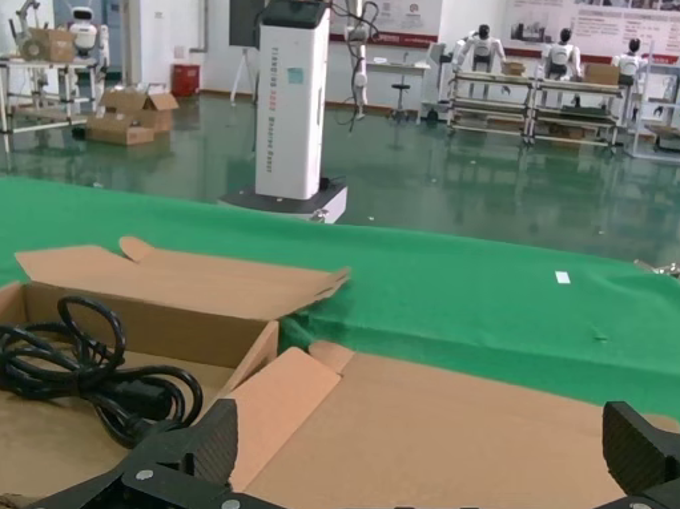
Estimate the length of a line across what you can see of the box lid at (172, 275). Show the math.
Real span ≈ 30.7 cm
Endpoints: (19, 252), (322, 298)
Apparent span = √((322 − 19)² + (298 − 252)²) = 306 px
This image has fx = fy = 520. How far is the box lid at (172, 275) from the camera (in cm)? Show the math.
Distance = focal length × real span / apparent span = 520 × 30.7 / 306 = 52.2 cm
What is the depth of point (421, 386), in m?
0.44
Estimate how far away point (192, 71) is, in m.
6.88
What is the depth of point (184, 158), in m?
4.23
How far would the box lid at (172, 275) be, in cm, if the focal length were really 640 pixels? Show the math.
Distance = focal length × real span / apparent span = 640 × 30.7 / 306 = 64.2 cm
